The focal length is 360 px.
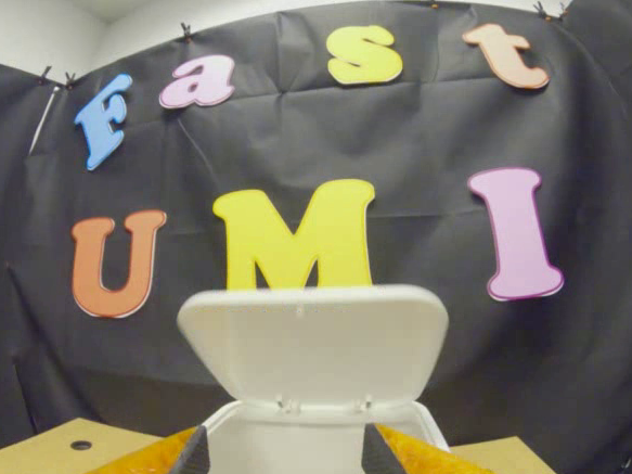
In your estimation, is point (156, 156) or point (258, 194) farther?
point (156, 156)

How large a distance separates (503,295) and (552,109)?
0.526 metres

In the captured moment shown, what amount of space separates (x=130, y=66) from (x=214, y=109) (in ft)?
1.575

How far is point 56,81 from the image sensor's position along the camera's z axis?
2.994ft

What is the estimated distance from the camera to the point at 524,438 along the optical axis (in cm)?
54.2

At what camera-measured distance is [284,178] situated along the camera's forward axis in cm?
74.0

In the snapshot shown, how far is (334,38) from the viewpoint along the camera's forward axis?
0.813 m

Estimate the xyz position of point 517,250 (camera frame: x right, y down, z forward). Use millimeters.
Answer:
(399, 15, 603)

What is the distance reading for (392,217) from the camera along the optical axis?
68.8 centimetres

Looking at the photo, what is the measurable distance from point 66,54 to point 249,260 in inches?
51.28

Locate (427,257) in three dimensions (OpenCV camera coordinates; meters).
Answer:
(0.219, 0.041, 0.656)

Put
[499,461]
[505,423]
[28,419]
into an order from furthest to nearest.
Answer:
[28,419], [505,423], [499,461]

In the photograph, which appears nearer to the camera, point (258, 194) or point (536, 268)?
point (536, 268)

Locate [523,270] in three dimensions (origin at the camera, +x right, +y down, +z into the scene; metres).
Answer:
(0.408, 0.059, 0.592)

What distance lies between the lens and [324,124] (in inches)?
30.13

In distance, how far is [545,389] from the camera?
1.808ft

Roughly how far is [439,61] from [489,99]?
17.4 centimetres

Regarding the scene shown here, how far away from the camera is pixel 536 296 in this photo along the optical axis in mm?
583

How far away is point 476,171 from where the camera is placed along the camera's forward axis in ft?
2.188

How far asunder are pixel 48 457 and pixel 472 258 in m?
1.030

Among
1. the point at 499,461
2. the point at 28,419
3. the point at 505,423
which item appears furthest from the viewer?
the point at 28,419

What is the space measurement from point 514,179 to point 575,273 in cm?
25.5

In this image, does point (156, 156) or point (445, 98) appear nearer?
point (445, 98)
